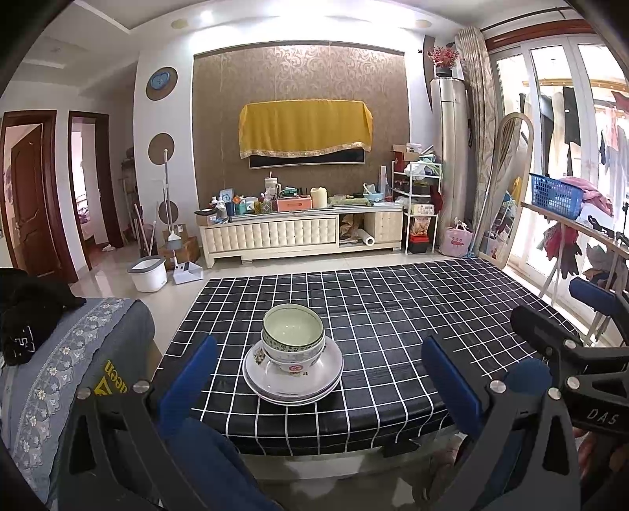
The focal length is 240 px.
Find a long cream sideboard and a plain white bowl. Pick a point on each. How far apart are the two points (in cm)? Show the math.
Long cream sideboard: at (291, 233), depth ≈ 194.1 cm
Plain white bowl: at (291, 327), depth ≈ 40.7 cm
Gap in the image plane ≈ 39.4 cm
Depth gap = 194.1 − 40.7 = 153.4 cm
Total distance = √(gap in the image plane² + depth gap²) = √(39.4² + 153.4²) = 158.4 cm
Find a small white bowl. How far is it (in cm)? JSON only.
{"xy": [287, 357], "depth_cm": 36.1}
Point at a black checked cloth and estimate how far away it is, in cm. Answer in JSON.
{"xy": [378, 315], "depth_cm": 60.4}
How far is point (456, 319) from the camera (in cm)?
55.4
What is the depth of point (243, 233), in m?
1.876
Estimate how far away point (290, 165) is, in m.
2.025
